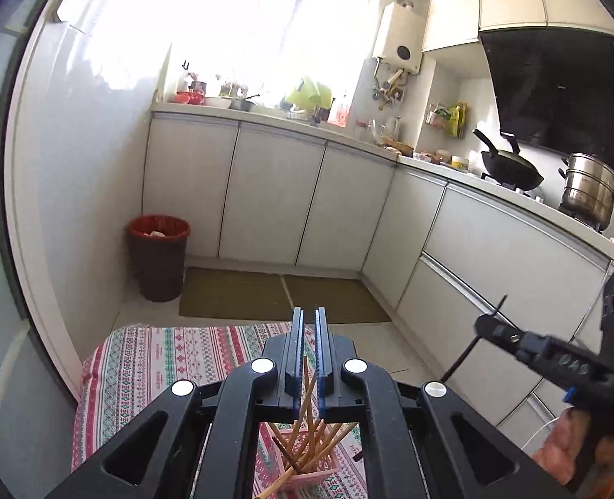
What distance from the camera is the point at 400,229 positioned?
44.93 inches

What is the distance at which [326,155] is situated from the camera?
1088 millimetres

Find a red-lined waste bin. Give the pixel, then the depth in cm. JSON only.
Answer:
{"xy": [158, 256], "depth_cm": 80.6}

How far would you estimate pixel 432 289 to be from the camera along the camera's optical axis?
2.996ft

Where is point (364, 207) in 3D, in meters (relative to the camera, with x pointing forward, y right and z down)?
(1.249, 0.284, -0.212)

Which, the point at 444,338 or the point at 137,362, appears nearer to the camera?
the point at 137,362

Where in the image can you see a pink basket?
[312,474]

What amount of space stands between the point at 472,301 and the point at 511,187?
50.9 centimetres

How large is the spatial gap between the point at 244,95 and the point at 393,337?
5.222ft

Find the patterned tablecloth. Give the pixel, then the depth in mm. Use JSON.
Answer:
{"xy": [166, 364], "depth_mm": 399}

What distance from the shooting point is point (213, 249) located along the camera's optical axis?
3.753 ft

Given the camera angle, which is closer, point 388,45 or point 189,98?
point 189,98

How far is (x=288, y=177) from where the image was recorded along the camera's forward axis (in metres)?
1.086

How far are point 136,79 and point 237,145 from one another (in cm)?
50.8

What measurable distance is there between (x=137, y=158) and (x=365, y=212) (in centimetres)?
107.5

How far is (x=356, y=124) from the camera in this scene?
1540 mm

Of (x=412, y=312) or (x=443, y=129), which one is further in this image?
(x=443, y=129)

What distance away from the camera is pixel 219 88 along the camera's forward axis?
126.4 cm

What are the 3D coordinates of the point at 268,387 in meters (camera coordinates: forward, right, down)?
(0.073, -0.012, 0.044)

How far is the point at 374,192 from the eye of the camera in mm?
1227
